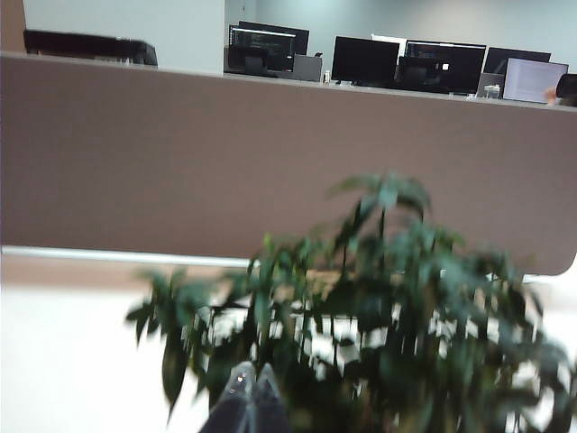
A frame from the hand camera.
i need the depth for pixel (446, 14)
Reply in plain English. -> Pixel (446, 14) sits about 424.6 centimetres away.
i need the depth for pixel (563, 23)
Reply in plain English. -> Pixel (563, 23) sits about 421.3 centimetres away.
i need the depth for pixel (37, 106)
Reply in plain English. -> Pixel (37, 106) sits about 64.8 centimetres away.
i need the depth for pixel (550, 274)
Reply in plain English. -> Pixel (550, 274) sits about 83.0 centimetres away.
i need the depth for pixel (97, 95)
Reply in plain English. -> Pixel (97, 95) sits about 64.6 centimetres away.
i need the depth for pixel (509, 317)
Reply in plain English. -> Pixel (509, 317) sits about 21.9 centimetres away.
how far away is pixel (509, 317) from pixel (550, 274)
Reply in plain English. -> ~73.3 centimetres
